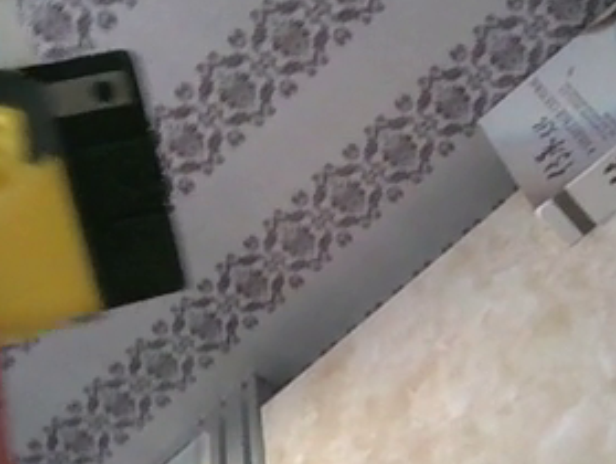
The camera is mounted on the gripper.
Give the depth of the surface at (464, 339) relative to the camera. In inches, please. 24.5 inches
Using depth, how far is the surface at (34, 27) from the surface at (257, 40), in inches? 6.6 inches
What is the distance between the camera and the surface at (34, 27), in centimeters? 67.0 centimeters
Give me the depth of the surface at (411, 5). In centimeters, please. 69.3 centimeters
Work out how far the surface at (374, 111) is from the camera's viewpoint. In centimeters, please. 72.6 centimeters
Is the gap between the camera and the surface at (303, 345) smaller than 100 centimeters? yes
